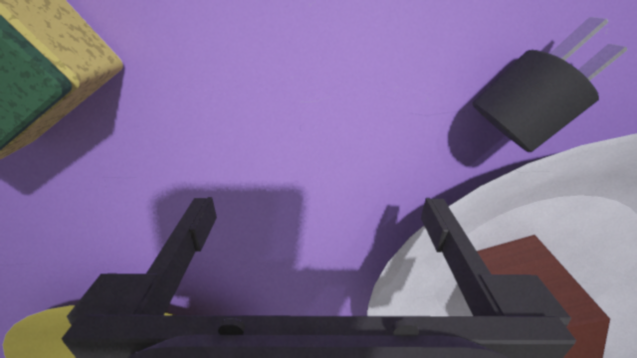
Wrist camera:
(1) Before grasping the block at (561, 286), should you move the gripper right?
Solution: Yes
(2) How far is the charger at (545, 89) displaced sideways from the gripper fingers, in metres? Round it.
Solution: Right: 0.07 metres
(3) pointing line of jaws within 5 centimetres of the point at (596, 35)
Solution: No
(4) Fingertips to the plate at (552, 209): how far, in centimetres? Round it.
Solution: 12 centimetres
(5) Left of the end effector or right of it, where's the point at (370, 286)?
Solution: Right
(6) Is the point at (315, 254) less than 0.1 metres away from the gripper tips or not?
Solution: Yes
